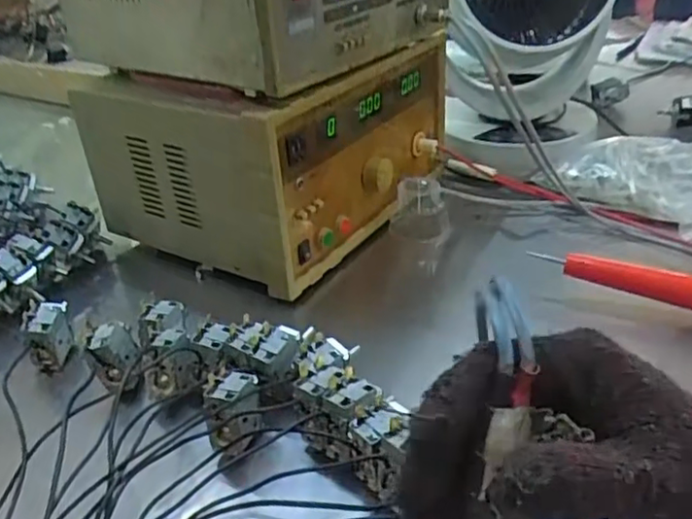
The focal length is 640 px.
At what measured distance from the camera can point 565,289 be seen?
544 millimetres

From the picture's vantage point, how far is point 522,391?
257mm

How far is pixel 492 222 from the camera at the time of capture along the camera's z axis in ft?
2.298

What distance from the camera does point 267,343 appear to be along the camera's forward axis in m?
0.446

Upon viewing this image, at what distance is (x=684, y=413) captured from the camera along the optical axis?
254mm

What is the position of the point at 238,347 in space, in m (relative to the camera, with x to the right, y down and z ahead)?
(-0.076, 0.062, 0.454)

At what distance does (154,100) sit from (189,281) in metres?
0.176

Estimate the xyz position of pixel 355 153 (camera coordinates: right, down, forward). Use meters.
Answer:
(0.009, -0.102, 0.612)

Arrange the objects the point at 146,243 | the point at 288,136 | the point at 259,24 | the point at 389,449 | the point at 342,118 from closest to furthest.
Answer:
the point at 389,449 → the point at 259,24 → the point at 288,136 → the point at 342,118 → the point at 146,243

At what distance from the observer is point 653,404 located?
0.844ft

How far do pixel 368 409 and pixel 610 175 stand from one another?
0.419 meters

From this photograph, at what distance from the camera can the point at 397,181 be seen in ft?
2.249

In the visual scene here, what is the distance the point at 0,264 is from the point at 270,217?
25.3 centimetres

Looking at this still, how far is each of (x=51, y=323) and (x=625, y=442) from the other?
42.8cm

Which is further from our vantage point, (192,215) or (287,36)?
(192,215)

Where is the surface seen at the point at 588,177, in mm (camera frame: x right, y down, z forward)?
(259, -88, 685)

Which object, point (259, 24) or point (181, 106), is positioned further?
point (181, 106)

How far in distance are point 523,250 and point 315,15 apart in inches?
11.72

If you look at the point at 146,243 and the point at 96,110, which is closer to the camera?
the point at 96,110

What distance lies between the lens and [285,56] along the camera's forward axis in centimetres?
47.9

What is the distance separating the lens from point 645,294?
52.1cm

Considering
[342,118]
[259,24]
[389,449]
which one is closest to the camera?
[389,449]

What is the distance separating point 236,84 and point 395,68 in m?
0.182
